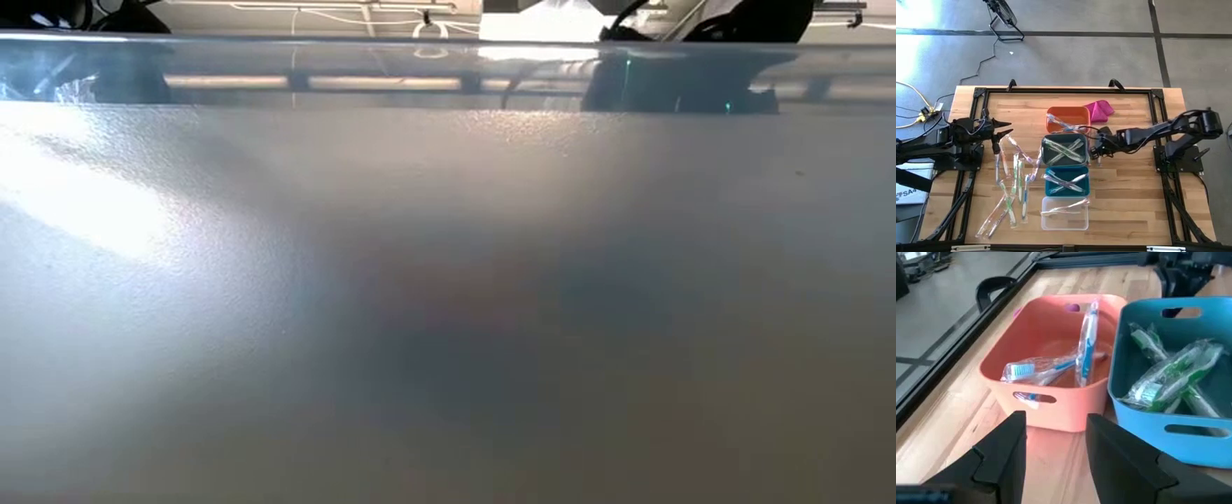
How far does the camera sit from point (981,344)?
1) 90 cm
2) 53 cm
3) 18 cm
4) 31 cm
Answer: 2
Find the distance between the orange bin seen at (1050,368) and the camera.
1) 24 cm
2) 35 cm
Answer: 2
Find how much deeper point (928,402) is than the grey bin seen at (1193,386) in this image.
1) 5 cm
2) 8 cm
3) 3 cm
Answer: 2
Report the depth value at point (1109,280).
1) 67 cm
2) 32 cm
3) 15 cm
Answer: 1
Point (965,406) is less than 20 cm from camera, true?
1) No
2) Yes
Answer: 1
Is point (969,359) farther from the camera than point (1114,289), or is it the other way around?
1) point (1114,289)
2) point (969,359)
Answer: 1
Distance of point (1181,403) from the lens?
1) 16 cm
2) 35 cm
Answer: 2
